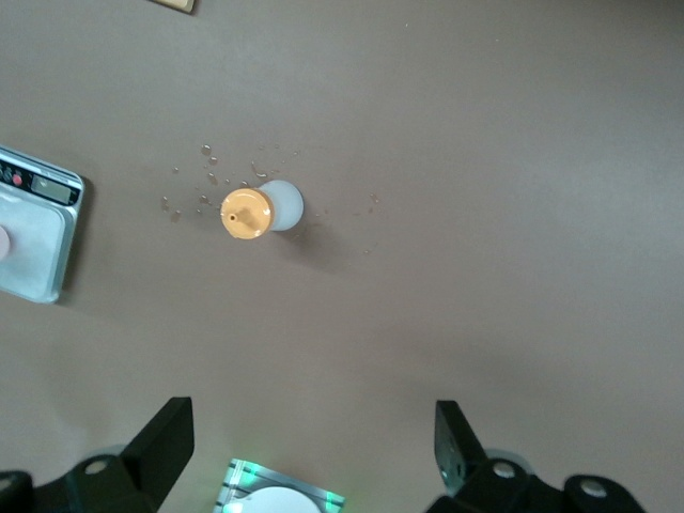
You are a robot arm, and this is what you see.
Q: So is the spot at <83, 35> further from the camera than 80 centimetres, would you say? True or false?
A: false
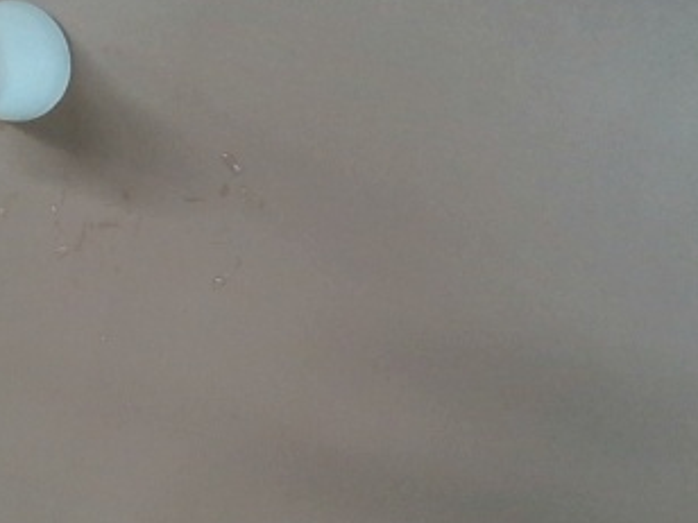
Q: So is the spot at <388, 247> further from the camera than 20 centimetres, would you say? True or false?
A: true
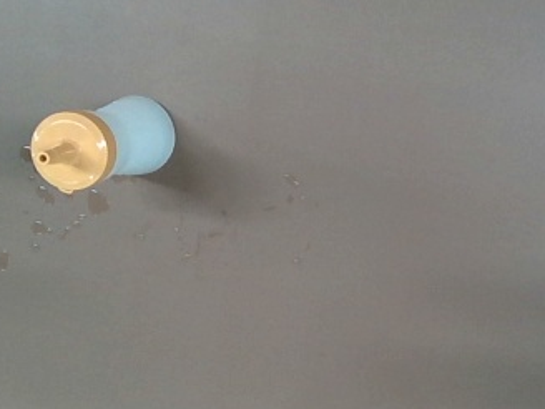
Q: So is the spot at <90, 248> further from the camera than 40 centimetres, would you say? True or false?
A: true
